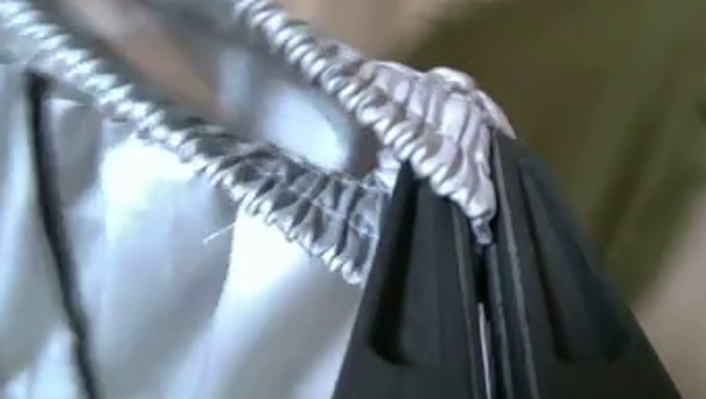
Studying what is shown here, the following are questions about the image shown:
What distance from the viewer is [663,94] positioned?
0.534 metres

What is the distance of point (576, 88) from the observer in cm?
52.0

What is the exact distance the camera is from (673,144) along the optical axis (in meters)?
0.573

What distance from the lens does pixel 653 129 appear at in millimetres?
559
